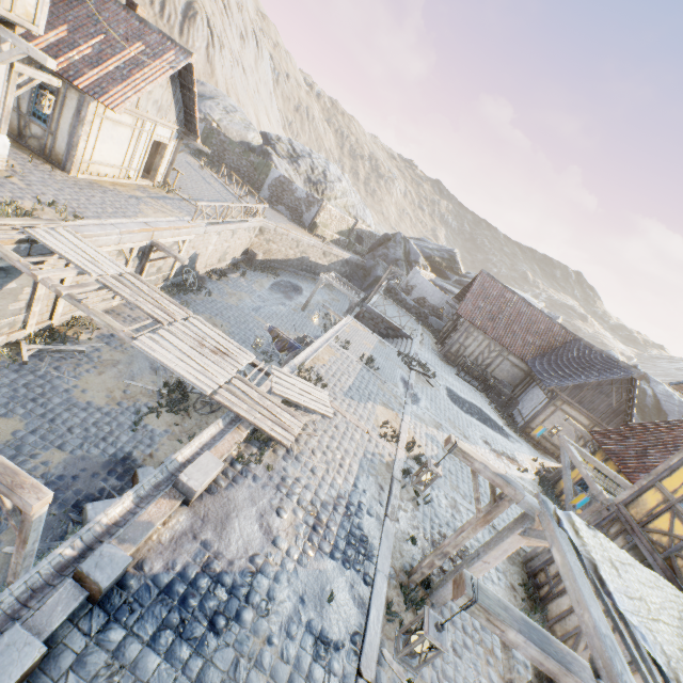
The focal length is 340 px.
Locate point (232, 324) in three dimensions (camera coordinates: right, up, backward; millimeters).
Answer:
(-5625, 851, -17562)

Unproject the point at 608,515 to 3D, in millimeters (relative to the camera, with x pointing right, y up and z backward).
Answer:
(6385, -4167, -8156)

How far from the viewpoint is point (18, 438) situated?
26.1 feet

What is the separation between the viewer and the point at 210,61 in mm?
51375

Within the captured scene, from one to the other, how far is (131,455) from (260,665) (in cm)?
669

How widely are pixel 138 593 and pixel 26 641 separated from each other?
119 cm

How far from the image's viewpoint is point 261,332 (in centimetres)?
1873

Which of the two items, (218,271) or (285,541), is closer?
(285,541)

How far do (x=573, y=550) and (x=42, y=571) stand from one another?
22.7 ft

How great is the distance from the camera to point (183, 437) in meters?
10.5

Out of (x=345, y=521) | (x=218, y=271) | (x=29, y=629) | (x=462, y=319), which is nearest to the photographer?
(x=29, y=629)

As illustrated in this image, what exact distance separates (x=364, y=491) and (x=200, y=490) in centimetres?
404

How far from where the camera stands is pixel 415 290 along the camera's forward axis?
1144 inches

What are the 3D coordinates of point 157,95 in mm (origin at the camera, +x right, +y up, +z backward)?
(-7686, 10270, -14258)

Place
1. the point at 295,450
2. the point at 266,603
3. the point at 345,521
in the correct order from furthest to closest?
the point at 295,450, the point at 345,521, the point at 266,603

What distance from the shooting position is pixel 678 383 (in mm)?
7691

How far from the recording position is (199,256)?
18.6m

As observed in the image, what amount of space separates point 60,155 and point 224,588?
615 inches

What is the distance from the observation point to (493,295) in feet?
76.1

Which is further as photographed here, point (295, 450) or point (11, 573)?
point (295, 450)

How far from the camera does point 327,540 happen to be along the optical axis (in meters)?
6.46

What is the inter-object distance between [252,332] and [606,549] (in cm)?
1597

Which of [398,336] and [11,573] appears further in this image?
[398,336]
